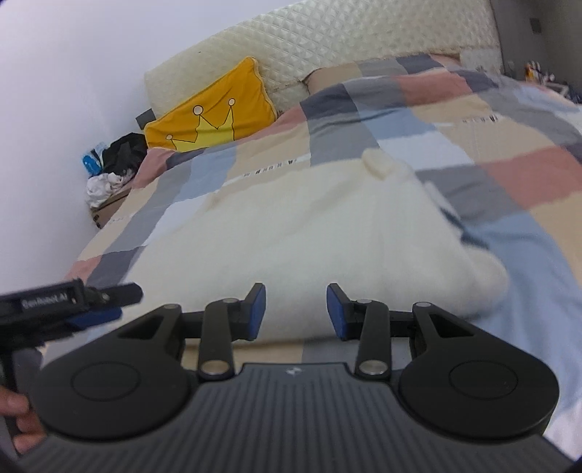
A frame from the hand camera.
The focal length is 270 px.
Is the gap between the camera and the yellow pillow seen at x=215, y=112 smaller than 2000 mm? (Y/N)
Answer:
Y
Need to know how much deeper pixel x=88, y=149 is than pixel x=429, y=45.
Answer:
338 mm
Does the bed seen at x=527, y=254 lie farther from the camera than pixel x=462, y=77? (Y/N)
Answer:
N
How far is pixel x=248, y=154 from me, looking through this camera?
Answer:
803 mm
How far from the camera would you say pixel x=501, y=182 is?
Answer:
339 mm
I'd like to know the distance between pixel x=88, y=149 and the bed seen at x=527, y=254.
Answer:
1861 mm
Find the depth of pixel x=208, y=116.
Answer:
1038 mm
